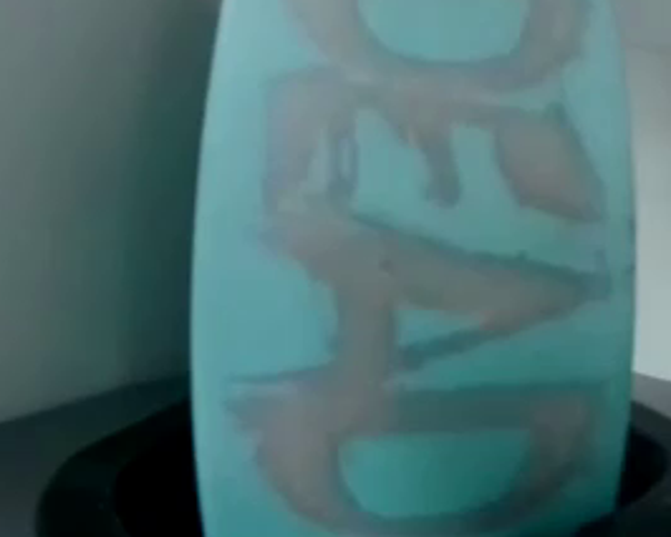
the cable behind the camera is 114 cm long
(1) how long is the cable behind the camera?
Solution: 114 cm
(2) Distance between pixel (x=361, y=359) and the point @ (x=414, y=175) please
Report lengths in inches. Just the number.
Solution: 1.1
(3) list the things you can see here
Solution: a teal object with lettering, black parts near the bottom, a pale background
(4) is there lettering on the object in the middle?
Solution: yes, there is
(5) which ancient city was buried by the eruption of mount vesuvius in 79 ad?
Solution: pompeii was buried by that eruption, along with nearby towns like herculaneum.
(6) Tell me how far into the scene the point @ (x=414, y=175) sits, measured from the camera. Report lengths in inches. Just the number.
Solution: 2.1
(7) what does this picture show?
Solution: a close-up of a teal object with big greyish sideways letters on it, in front of a pale background with something black near the bottom.
